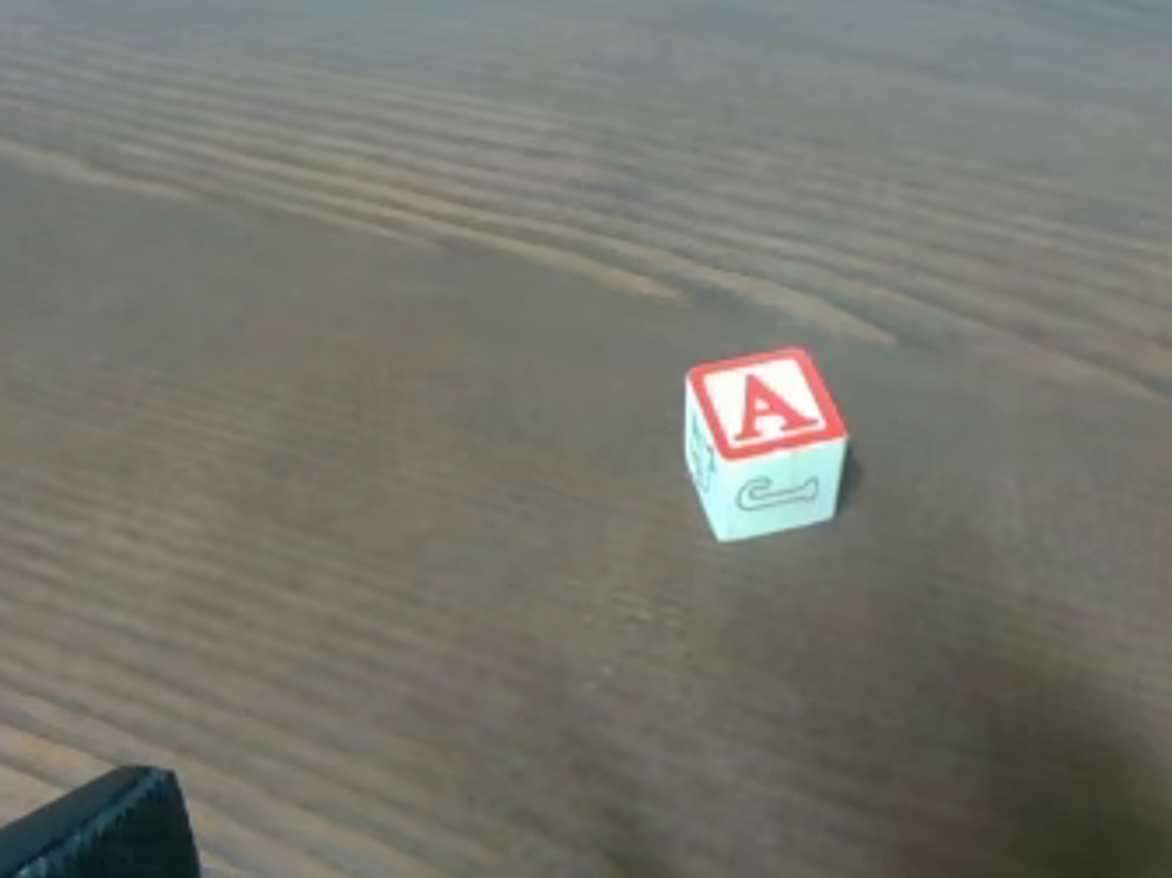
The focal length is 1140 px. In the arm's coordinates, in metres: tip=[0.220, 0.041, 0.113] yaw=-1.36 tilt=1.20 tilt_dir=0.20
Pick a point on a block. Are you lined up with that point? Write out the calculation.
Block: pixel (767, 432)
Where the gripper would land if lowered vertically: below the image
Error right in the image ≈ 0.018 m
Error up in the image ≈ 0.131 m
Image right, in the arm's axes = (cos(yaw), sin(yaw)) = (cos(-1.36), sin(-1.36)) = (0.209, -0.978)
Image up, in the arm's axes = (-sin(yaw), cos(yaw)) = (0.978, 0.209)
Move = error right × image right + error up × image up = 0.018 × (0.209, -0.978) + 0.131 × (0.978, 0.209) = (0.132, 0.010) m
Goal = tip + move = (0.220, 0.041) + (0.132, 0.010) = (0.352, 0.051) m
Distance to move = √(0.132² + 0.010²) = 0.132 m
Lined up (within 0.02 m)? 0.132 ≥ 0.02, so no
